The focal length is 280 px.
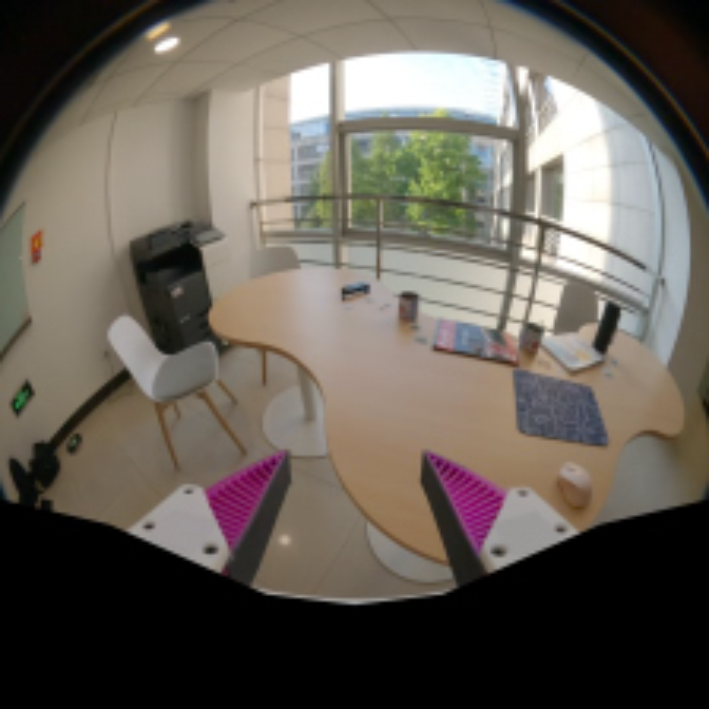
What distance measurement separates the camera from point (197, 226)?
1.72m

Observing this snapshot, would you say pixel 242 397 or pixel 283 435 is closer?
pixel 283 435

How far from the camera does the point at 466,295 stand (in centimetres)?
214.4

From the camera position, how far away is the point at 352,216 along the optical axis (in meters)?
2.27

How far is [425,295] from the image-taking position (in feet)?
7.56

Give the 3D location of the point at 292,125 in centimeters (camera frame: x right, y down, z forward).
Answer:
(-63.1, -231.9, 201.6)

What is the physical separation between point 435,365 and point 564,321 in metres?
1.30

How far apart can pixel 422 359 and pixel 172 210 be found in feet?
8.33

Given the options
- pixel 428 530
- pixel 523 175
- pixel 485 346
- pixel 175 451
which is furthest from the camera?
pixel 523 175

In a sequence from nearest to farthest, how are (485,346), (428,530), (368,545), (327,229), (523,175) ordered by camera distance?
(428,530), (485,346), (368,545), (523,175), (327,229)

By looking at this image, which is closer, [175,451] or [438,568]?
[438,568]

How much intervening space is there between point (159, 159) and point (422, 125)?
2.27 m

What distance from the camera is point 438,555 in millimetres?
328

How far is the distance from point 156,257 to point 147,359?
3.207 ft

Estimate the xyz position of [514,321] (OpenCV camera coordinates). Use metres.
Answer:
(1.311, -0.266, 2.002)

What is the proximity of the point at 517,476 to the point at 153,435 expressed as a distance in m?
1.92

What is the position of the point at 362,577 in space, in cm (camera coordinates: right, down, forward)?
(3.0, 89.2, 82.6)

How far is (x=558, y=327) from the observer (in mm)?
1403

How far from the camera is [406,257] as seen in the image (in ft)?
7.24

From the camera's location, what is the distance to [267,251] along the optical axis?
1.81 metres

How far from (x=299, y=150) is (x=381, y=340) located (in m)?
2.44

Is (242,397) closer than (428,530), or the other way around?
(428,530)

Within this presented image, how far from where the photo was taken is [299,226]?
254.1 centimetres
